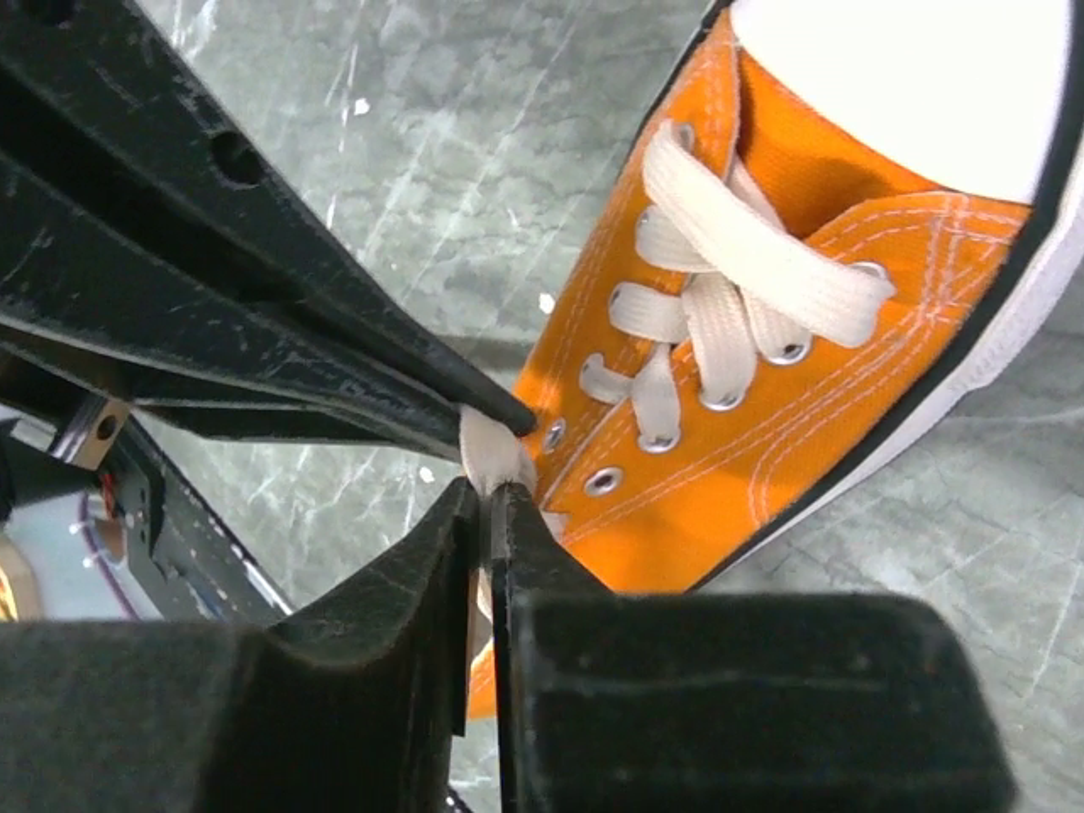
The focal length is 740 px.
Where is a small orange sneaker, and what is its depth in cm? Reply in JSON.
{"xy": [861, 202], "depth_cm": 12.9}
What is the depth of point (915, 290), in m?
0.130
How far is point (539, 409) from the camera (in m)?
0.178
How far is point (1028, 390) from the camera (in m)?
0.152
